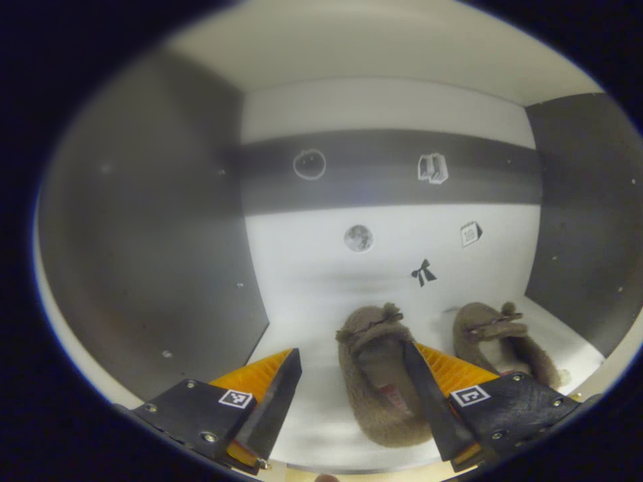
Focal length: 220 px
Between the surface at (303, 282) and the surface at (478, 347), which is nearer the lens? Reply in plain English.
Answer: Between the surface at (478, 347) and the surface at (303, 282), the lens is nearest to the surface at (478, 347).
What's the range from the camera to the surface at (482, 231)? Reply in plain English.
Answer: In camera coordinates, the surface at (482, 231) has a depth of 26.7 cm.
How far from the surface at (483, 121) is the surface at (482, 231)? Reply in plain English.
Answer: Going straight from the surface at (482, 231) to the surface at (483, 121) covers 21.0 cm.
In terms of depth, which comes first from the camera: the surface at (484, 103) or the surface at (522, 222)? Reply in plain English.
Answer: Of the surface at (522, 222) and the surface at (484, 103), the one nearer the lens is the surface at (484, 103).
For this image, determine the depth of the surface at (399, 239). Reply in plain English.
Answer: The camera is separated from the surface at (399, 239) by 29.0 cm.
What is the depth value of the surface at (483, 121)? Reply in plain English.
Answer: Relative to the camera, the surface at (483, 121) sits at a depth of 21.2 cm.
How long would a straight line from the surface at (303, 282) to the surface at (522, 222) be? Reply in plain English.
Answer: A straight line from the surface at (303, 282) to the surface at (522, 222) would be 40.1 cm long.
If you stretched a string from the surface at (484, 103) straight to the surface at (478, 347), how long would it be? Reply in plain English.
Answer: The direct distance between the surface at (484, 103) and the surface at (478, 347) works out to 40.6 cm.
